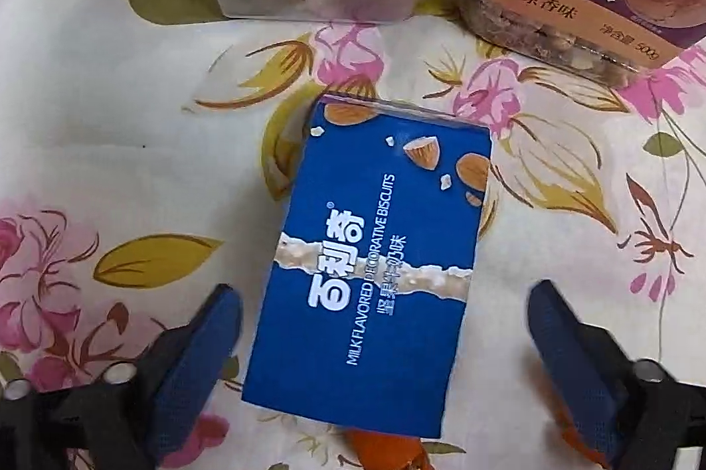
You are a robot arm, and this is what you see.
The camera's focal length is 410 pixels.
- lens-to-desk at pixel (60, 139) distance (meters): 0.131
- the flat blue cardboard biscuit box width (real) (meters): 0.053
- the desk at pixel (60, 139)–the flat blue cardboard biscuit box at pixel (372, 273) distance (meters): 0.142
